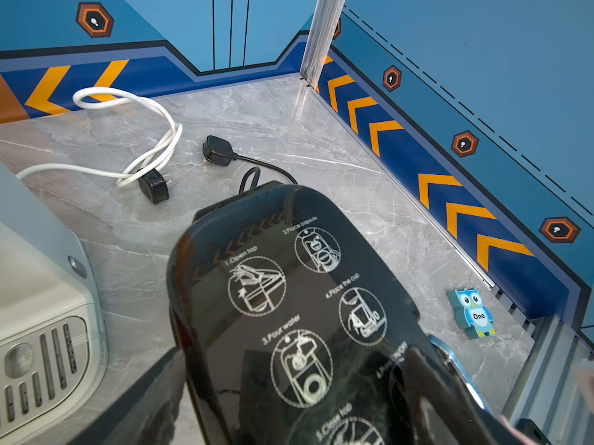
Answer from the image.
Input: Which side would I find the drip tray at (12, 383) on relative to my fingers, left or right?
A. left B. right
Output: A. left
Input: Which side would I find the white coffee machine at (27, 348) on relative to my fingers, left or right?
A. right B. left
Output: B. left
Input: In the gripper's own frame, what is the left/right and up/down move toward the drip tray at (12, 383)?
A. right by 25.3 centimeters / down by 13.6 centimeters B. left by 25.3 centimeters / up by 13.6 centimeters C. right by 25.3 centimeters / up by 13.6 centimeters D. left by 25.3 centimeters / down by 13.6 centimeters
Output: D. left by 25.3 centimeters / down by 13.6 centimeters
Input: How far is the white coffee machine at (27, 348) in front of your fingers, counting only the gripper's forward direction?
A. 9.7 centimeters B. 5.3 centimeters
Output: A. 9.7 centimeters
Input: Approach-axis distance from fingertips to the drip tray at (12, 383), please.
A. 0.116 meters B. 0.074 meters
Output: B. 0.074 meters
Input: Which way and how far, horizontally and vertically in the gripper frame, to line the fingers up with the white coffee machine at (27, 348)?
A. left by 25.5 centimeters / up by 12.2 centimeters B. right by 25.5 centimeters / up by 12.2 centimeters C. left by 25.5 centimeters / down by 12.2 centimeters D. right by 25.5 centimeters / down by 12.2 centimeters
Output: C. left by 25.5 centimeters / down by 12.2 centimeters
